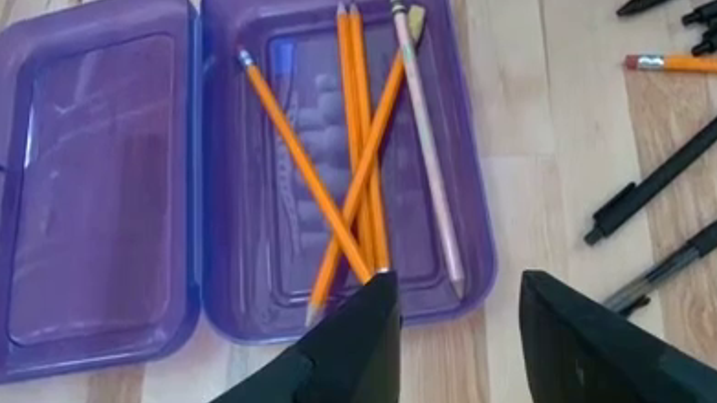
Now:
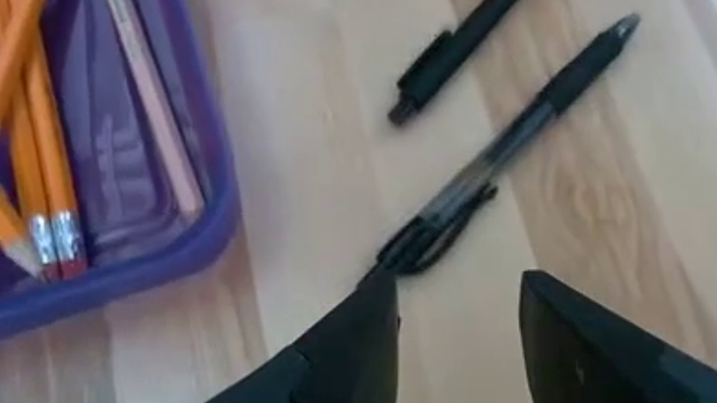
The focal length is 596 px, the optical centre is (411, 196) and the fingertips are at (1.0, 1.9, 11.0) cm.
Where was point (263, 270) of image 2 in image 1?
[492, 327]
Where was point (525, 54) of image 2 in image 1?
[685, 208]
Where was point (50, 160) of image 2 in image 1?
[379, 234]
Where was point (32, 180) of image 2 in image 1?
[368, 245]
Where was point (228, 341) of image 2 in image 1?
[467, 369]
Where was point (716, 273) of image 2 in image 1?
out of view
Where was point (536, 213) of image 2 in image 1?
[673, 322]
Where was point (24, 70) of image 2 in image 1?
[368, 179]
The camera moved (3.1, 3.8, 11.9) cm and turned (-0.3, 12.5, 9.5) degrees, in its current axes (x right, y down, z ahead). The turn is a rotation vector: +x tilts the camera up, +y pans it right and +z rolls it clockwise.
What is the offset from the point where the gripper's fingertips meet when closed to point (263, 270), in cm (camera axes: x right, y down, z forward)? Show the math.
In image 1: (492, 327)
Lens distortion: small
With the camera's turn undone = (492, 327) rotated by (0.3, -12.5, -9.5) degrees = (382, 318)
Disparity in x = 382 - 263 = 119 px
Pixels from centre = 382 - 411 = -29 px
Depth = (focal length * move right - pixels from centre * move ahead) / disparity = (596 * 3.1 - (-29) * 11.9) / 119 = (1847.6 - (-345.1)) / 119 = 2192.7 / 119 = 18.4 cm
Right of the camera = (x - centre x) * depth / focal length = (263 - 411) * 18.4 / 596 = -4.6 cm
Down from the camera = (y - centre y) * depth / focal length = (270 - 196) * 18.4 / 596 = 2.3 cm
Offset = (right, down, depth) - fingertips = (-4.6, 2.3, 18.4) - (1.0, 1.9, 11.0) = (-5.6, 0.4, 7.4) cm
Is that point where the fingertips would close? no
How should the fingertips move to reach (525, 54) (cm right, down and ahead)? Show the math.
In image 1: (685, 208)
Lens distortion: small
With the camera's turn undone = (685, 208) rotated by (0.3, -12.5, -9.5) degrees = (538, 172)
Disparity in y = 172 - 54 = 118 px
Pixels from centre = 172 - 196 = -24 px
Depth = (focal length * move down - pixels from centre * move ahead) / disparity = (596 * 3.8 - (-24) * 11.9) / 118 = (2264.8 - (-285.6)) / 118 = 2550.4 / 118 = 21.6 cm
Right of the camera = (x - centre x) * depth / focal length = (525 - 411) * 21.6 / 596 = 4.1 cm
Down from the camera = (y - centre y) * depth / focal length = (54 - 196) * 21.6 / 596 = -5.1 cm
Offset = (right, down, depth) - fingertips = (4.1, -5.1, 21.6) - (1.0, 1.9, 11.0) = (3.1, -7.0, 10.6) cm
Is that point where the fingertips would close? no
